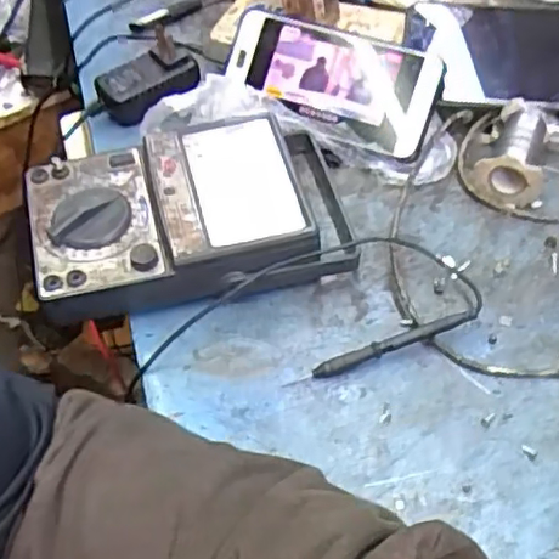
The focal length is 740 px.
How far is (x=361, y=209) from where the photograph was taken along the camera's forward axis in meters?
0.510

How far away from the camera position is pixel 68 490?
312mm

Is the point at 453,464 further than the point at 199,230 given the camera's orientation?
No

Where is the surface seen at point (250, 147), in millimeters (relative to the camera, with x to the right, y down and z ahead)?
(-18, -88, 512)

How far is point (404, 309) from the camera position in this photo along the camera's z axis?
45.1 centimetres

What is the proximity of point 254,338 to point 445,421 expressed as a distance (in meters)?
0.124

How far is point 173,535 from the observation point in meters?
0.284

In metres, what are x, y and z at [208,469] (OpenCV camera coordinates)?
(-0.029, 0.079, 0.302)

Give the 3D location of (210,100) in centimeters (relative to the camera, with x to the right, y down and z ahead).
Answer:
(-4.5, -11.8, 50.7)

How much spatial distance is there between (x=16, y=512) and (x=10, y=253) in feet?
4.783

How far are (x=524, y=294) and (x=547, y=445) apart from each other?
0.104 meters

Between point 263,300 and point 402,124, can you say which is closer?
point 263,300

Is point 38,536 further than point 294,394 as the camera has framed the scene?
No

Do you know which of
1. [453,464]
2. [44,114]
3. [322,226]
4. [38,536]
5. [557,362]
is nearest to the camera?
[38,536]

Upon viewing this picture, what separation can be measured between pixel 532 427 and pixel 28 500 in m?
0.260

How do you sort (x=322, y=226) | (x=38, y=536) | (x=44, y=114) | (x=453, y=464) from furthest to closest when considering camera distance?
(x=44, y=114) → (x=322, y=226) → (x=453, y=464) → (x=38, y=536)

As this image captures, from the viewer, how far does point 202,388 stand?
0.426m

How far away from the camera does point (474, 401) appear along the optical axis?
0.407 m

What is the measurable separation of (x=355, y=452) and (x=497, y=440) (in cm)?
7.9

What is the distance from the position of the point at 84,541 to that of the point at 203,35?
442 mm

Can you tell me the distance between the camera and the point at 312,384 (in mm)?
424

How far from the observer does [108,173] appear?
0.488m

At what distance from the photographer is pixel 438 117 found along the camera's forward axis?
52.8cm
